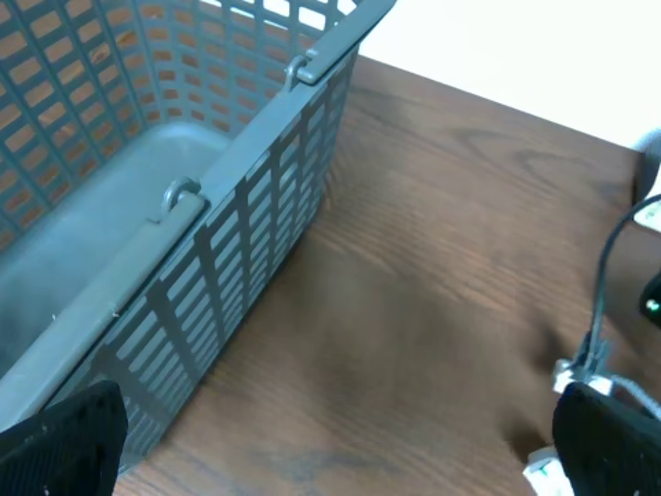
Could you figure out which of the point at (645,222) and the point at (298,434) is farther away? point at (645,222)
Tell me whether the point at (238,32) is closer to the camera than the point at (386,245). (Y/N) Y
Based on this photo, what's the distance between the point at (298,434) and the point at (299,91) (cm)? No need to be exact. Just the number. 30
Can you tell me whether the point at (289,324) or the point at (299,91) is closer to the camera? point at (299,91)
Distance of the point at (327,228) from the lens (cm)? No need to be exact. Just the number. 52
